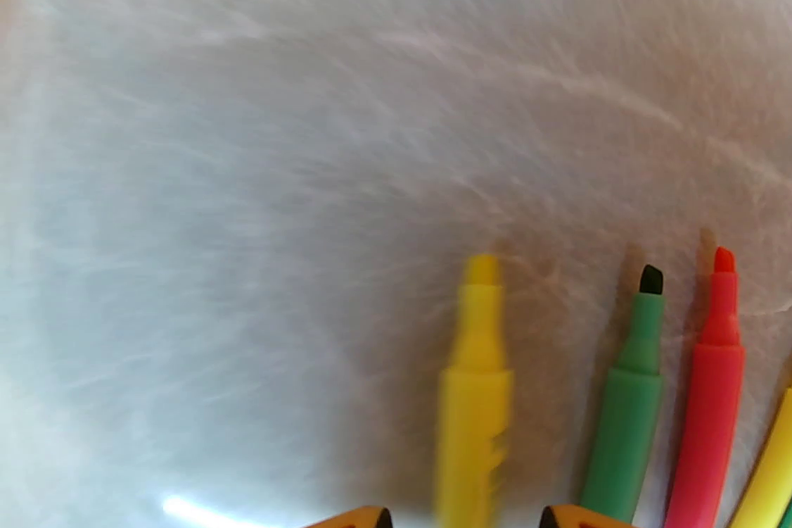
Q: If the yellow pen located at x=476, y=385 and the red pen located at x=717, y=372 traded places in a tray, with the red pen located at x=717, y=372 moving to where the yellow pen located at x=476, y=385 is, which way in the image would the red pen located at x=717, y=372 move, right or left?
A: Left
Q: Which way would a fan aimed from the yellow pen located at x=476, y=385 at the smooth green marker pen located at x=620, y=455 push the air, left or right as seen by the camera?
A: Right
